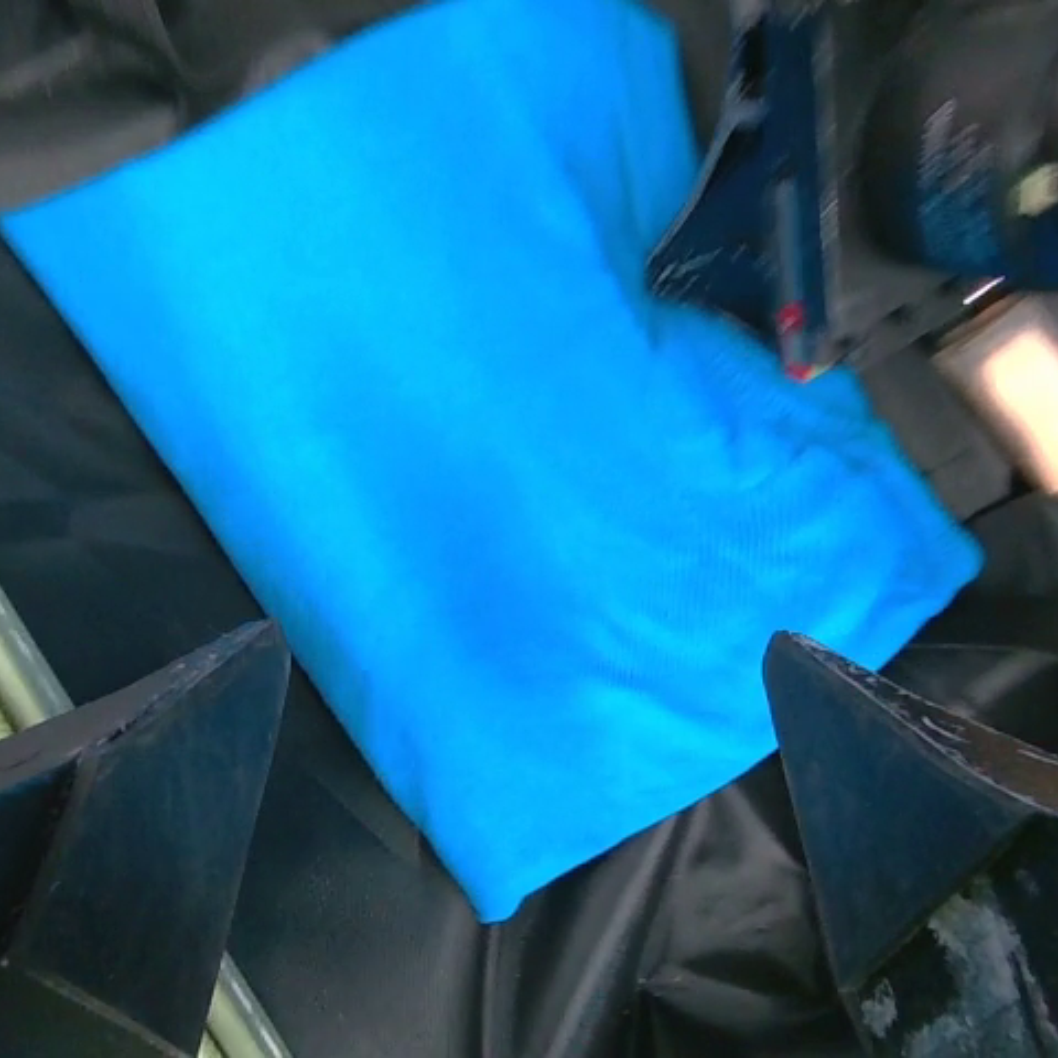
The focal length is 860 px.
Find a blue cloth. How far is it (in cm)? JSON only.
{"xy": [530, 505], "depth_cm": 24.8}
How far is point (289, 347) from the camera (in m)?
0.233
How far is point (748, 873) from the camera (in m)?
0.253
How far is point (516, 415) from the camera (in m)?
0.253
